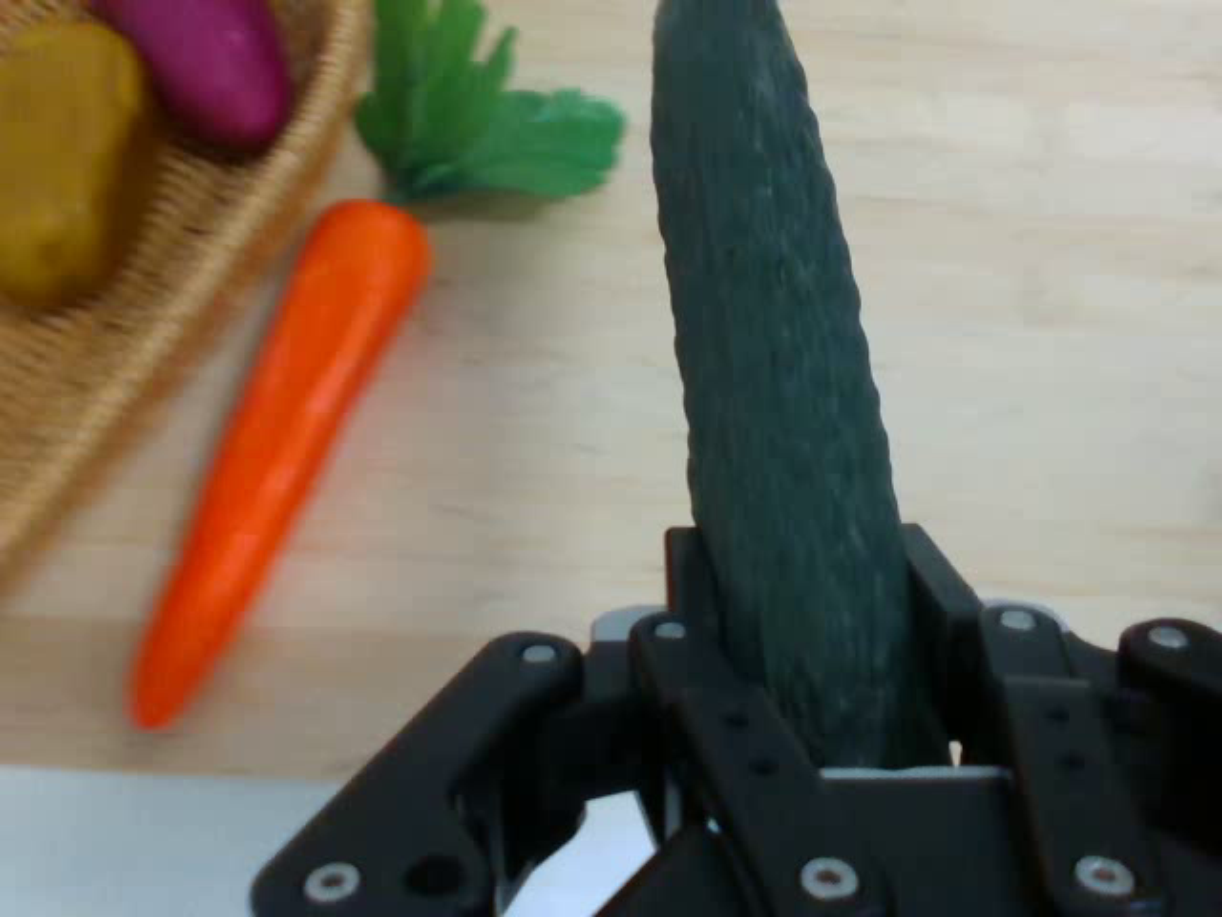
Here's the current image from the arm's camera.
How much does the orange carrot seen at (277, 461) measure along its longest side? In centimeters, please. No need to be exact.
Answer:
18 centimeters end to end.
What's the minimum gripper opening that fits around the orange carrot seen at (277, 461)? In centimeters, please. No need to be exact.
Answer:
Somewhere near 3 centimeters.
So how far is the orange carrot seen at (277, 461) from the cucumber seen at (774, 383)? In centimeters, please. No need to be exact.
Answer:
Close to 22 centimeters.
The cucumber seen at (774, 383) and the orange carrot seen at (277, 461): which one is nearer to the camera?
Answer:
That's the cucumber.
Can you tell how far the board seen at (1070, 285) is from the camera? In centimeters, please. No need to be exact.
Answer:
Around 43 centimeters.
